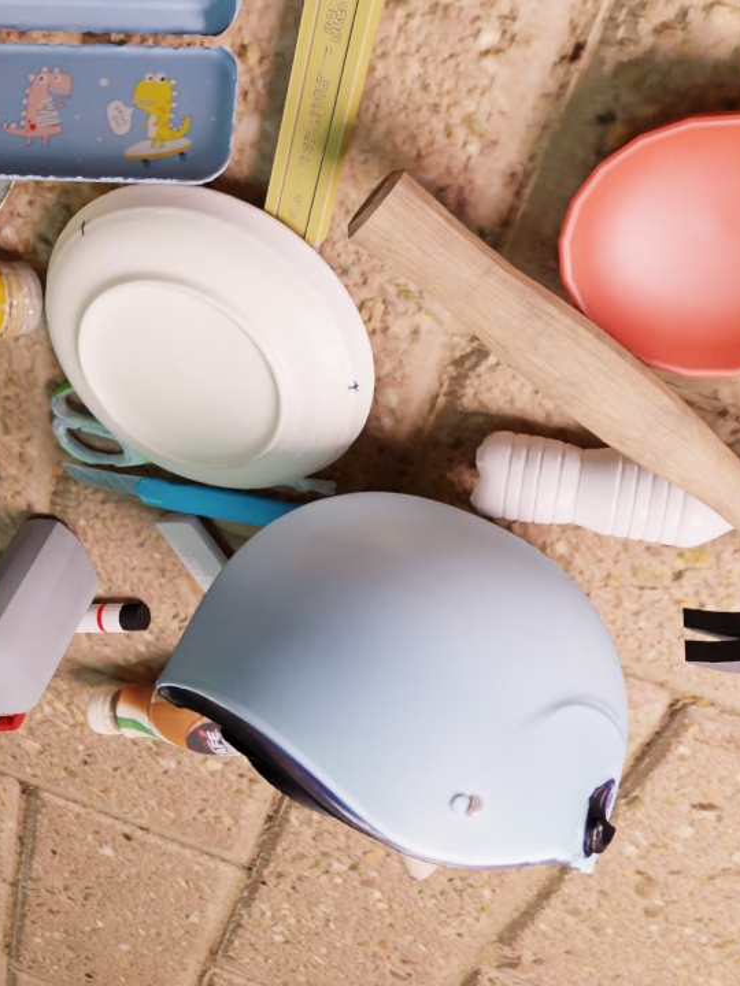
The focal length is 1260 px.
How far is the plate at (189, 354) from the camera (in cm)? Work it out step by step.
Opposite edges: (48, 336), (368, 336)
Actual size ≈ 16.1 cm
Size in the image = 368 - 48 = 320 px
Distance from the camera = focal length × actual size / size in the image = 1260 × 16.1 / 320 = 63.4 cm
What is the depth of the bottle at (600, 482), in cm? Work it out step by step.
Opposite edges: (473, 488), (730, 530)
Actual size ≈ 12.9 cm
Size in the image = √((730 - 473)² + (530 - 488)²) = 260 px
Distance from the camera = focal length × actual size / size in the image = 1260 × 12.9 / 260 = 62.5 cm
